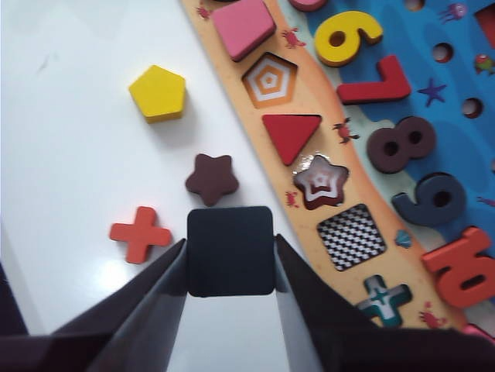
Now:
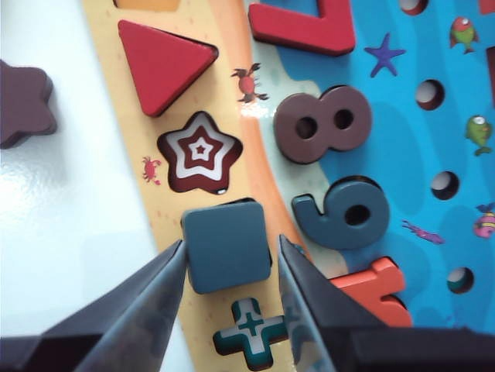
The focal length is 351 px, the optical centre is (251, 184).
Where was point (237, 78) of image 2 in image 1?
[336, 130]
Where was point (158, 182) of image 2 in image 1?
[297, 206]
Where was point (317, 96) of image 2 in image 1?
[393, 127]
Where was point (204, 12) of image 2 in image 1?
[308, 96]
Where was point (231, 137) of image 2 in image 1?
[340, 167]
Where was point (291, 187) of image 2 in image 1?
[388, 190]
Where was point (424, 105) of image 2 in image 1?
[470, 116]
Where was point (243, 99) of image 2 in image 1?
[343, 141]
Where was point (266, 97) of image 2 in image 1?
[358, 136]
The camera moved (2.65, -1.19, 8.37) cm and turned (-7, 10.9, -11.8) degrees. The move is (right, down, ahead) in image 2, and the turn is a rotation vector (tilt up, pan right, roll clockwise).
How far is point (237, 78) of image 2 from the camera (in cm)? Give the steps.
Match in image 1: (336, 130)
Lens distortion: small
With the camera's turn undone = (336, 130) rotated by (7, -10.9, 11.8) degrees = (283, 99)
Shift in x = 283 - 237 = 46 px
Pixels from centre = 283 - 251 = 32 px
Depth = (focal length · move right - pixels from centre · move ahead) / shift = (351 · 2.65 - 32 · 8.37) / 46 = (930.15 - 267.84) / 46 = 662.31 / 46 = 14.4 cm
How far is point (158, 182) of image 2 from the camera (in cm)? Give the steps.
Match in image 1: (297, 206)
Lens distortion: small
With the camera's turn undone = (297, 206) rotated by (7, -10.9, 11.8) degrees = (229, 165)
Shift in x = 229 - 158 = 71 px
Pixels from centre = 229 - 251 = -22 px
Depth = (focal length · move right - pixels from centre · move ahead) / shift = (351 · 2.65 - (-22) · 8.37) / 71 = (930.15 - (-184.14)) / 71 = 1114.29 / 71 = 15.7 cm
